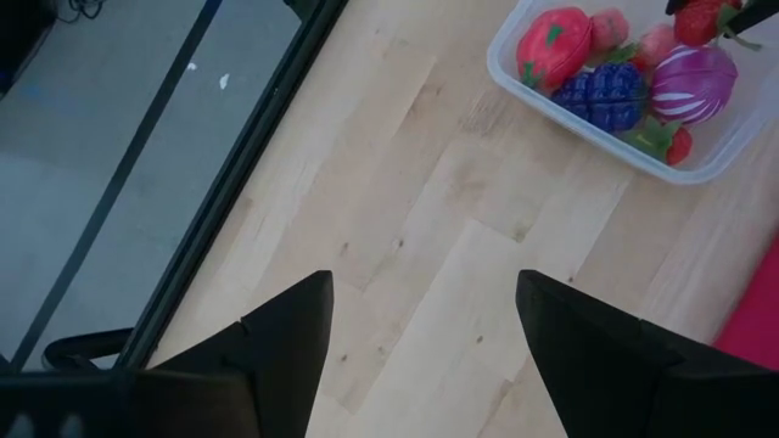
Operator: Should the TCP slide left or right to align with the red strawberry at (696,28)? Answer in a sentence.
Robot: To bring the tool in line with the red strawberry at (696,28), nudge it right.
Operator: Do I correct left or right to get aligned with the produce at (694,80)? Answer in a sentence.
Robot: Relative to my fingers, the produce at (694,80) is on my right.
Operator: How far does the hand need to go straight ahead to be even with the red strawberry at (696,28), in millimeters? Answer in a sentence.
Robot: The along-axis distance from the fingertips to the red strawberry at (696,28) works out to 157 millimeters.
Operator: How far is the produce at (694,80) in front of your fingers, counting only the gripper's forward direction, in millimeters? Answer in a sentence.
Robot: The fingertips would come level with the produce at (694,80) after a forward move of 174 millimeters.
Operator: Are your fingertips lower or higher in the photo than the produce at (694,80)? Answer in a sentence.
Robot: The fingertips are lower in the photo.
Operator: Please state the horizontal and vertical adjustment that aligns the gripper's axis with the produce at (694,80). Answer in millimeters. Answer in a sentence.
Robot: It's 186 millimeters to the right and 56 millimeters up in the gripper's frame.
